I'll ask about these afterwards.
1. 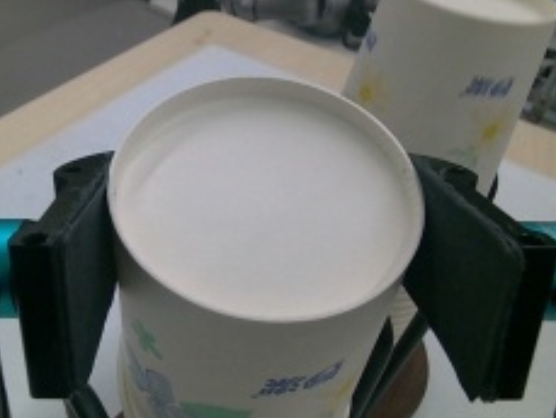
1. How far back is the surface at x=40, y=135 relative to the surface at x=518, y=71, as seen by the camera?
24.5cm
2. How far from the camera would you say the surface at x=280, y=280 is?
8.4cm
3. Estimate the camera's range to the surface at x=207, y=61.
52.5cm
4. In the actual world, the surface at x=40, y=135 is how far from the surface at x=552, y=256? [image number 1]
41.7cm
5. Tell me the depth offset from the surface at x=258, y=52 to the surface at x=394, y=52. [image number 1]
-41.0cm
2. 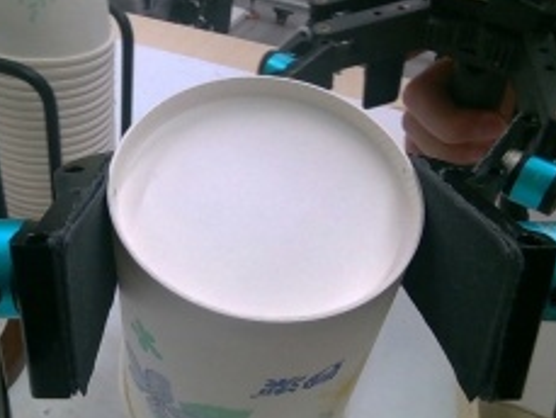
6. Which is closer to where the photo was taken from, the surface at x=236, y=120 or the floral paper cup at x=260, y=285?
the floral paper cup at x=260, y=285
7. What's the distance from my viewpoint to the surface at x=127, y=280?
8.8cm
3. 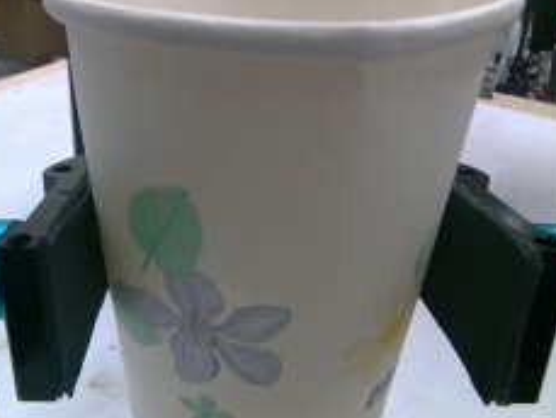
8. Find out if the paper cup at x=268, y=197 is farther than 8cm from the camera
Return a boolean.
false
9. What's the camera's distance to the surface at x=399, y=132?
6.2cm
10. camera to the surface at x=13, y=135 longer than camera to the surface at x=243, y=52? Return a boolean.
true
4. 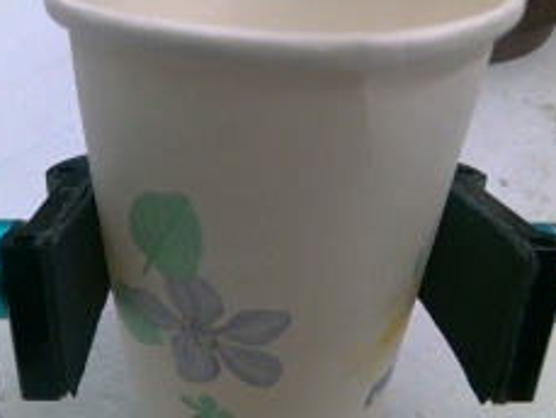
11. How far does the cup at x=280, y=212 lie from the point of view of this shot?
6.2cm
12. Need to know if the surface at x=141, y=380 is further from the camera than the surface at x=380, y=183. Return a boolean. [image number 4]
true
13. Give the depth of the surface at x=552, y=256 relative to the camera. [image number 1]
7.5cm
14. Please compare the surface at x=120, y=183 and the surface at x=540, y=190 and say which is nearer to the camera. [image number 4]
the surface at x=120, y=183
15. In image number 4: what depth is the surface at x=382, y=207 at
6.6cm
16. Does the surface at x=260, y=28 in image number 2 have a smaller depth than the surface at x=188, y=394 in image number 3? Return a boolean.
false
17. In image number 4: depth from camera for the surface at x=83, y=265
7.9cm
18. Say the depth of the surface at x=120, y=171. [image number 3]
7.0cm
